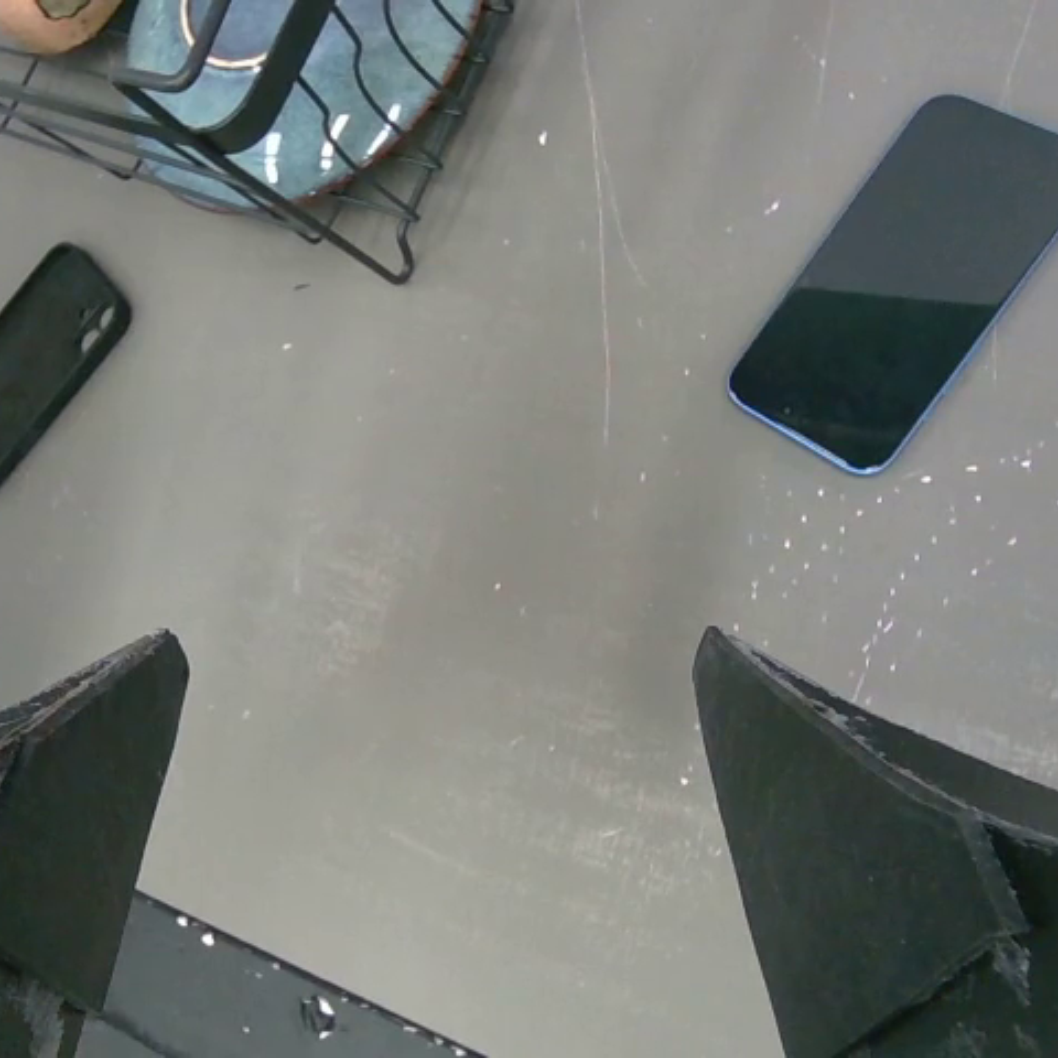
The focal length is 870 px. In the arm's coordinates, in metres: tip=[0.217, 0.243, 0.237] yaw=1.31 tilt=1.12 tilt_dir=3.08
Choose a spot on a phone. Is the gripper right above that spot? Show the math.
Phone: at (918, 281)
Spot straight below the gripper: (655, 689)
Gap right in the picture ≈ 0.109 m
Gap up in the picture ≈ 0.153 m
Picture right, in the arm's axes = (cos(yaw), sin(yaw)) = (cos(1.31), sin(1.31)) = (0.258, 0.966)
Picture up, in the arm's axes = (-sin(yaw), cos(yaw)) = (-0.966, 0.258)
Move = gap right × picture right + gap up × picture up = 0.109 × (0.258, 0.966) + 0.153 × (-0.966, 0.258) = (-0.120, 0.145) m
Goal = tip + move = (0.217, 0.243) + (-0.120, 0.145) = (0.097, 0.388) m
Length of the move = √((-0.120)² + 0.145²) = 0.188 m
Lined up (within 0.02 m)? 0.188 ≥ 0.02, so no
